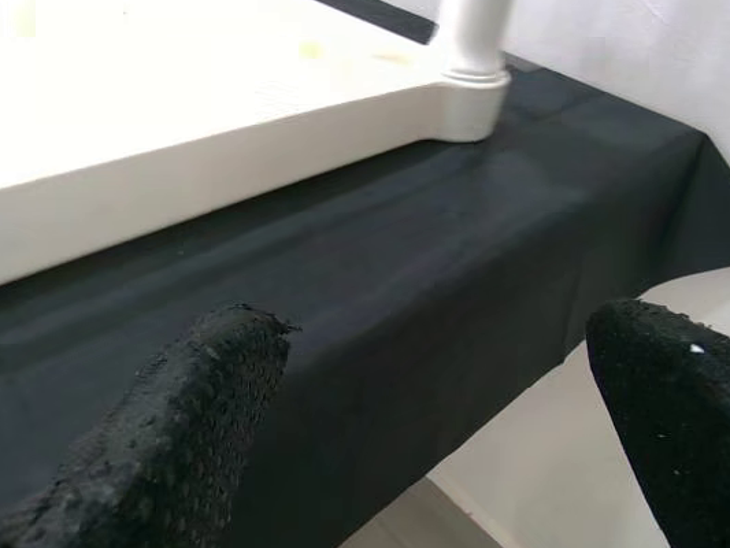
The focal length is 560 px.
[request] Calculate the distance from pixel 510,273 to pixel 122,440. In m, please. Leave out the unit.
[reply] 0.244
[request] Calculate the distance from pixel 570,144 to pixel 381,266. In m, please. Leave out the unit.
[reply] 0.197
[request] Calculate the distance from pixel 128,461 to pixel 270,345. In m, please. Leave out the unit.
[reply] 0.038
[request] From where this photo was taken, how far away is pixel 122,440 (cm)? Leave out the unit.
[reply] 6.2
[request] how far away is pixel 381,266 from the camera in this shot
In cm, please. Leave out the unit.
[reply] 25.3
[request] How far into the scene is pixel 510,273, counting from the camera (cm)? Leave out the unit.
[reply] 28.4
